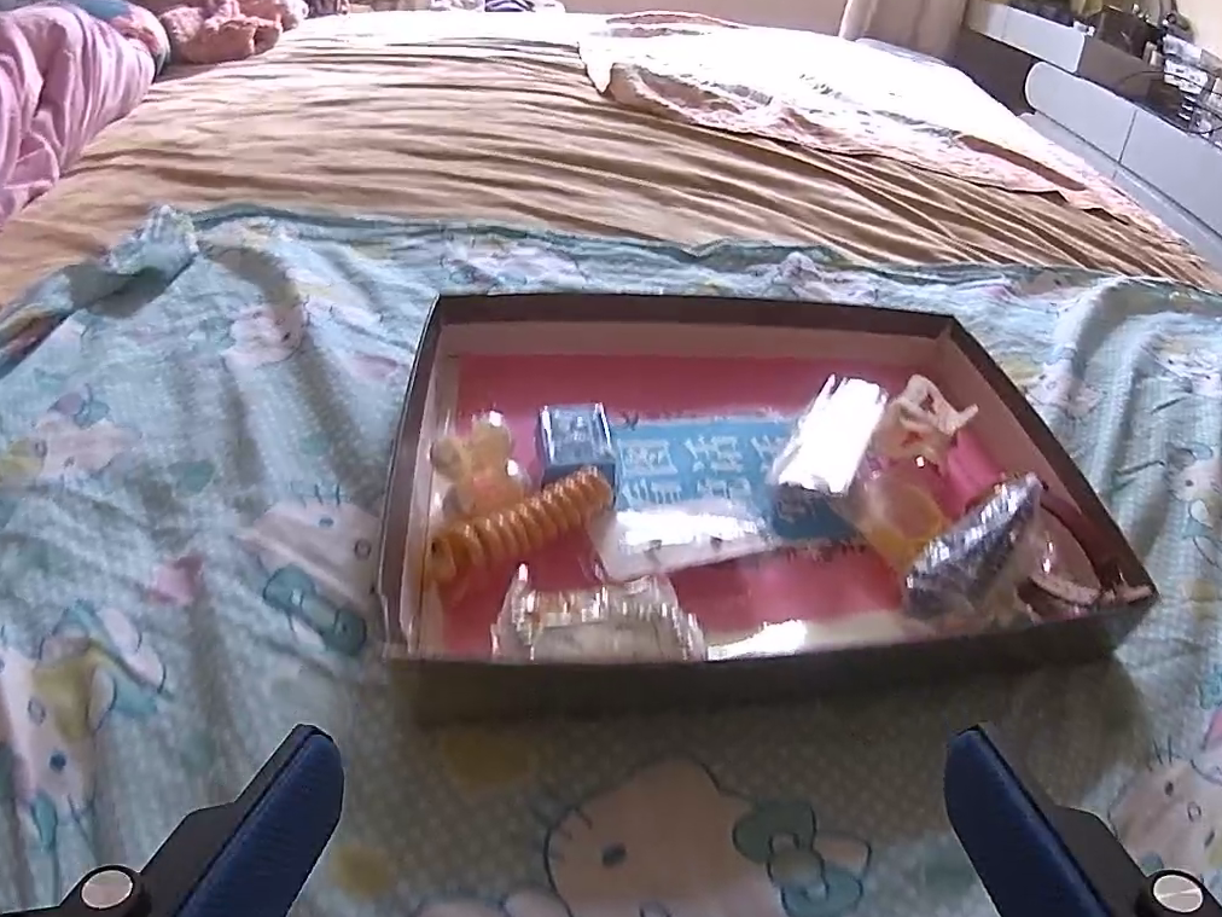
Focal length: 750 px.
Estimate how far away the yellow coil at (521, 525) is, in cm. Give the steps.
Actual span ≈ 7.6 cm
Edges: (425, 566), (611, 489)
Apparent span = √((611 - 425)² + (566 - 489)²) = 201 px
Depth = focal length × actual span / apparent span = 750 × 7.6 / 201 = 28.4 cm
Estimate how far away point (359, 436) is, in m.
0.32
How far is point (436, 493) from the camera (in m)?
0.31
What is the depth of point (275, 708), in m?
0.22
